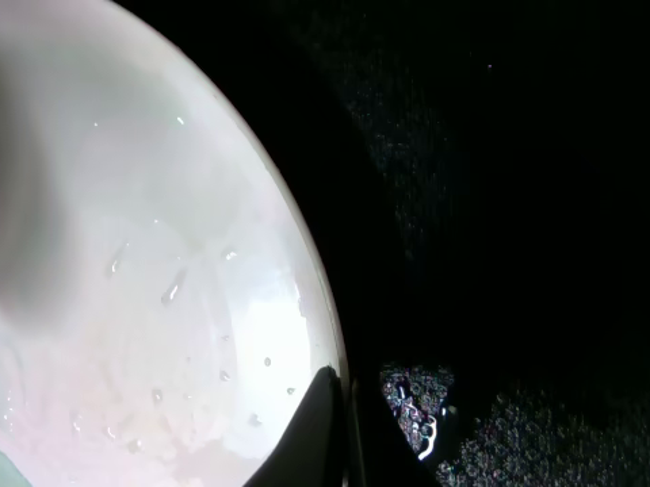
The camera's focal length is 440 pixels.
Operator: I want the one farther from the camera, the surface at (x=23, y=394) or the surface at (x=262, y=437).
Robot: The surface at (x=23, y=394).
Operator: I want the one farther from the camera, the surface at (x=447, y=365) or the surface at (x=130, y=367).
Robot: The surface at (x=130, y=367).
Operator: Compute the norm of the vector from the surface at (x=447, y=365) to the plate at (x=110, y=271). Roughly is fine.
Robot: Roughly 9 centimeters.
Operator: distance from camera to the plate at (x=110, y=271)? Roughly is fine.
Robot: Roughly 12 centimeters.
